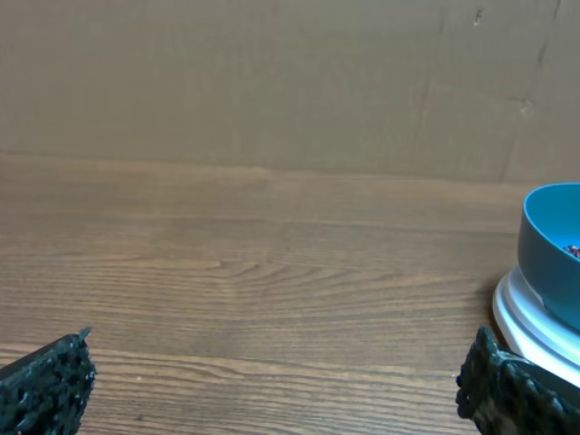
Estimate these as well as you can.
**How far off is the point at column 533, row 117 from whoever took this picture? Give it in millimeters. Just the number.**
576

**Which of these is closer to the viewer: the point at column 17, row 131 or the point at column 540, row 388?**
point at column 540, row 388

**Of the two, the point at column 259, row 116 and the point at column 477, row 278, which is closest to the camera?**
point at column 477, row 278

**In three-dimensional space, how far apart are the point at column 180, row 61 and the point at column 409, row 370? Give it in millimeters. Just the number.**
492

